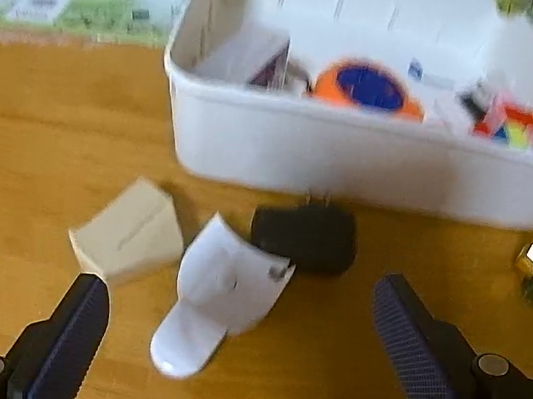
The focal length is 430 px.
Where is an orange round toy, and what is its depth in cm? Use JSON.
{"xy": [364, 84], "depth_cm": 29.3}
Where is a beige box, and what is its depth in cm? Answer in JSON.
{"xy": [129, 232], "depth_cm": 21.2}
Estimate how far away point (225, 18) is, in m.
0.375
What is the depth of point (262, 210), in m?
0.236
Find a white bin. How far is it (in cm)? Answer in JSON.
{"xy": [374, 156], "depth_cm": 22.8}
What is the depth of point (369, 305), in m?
0.230
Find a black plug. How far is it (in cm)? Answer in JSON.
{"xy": [305, 239], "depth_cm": 22.6}
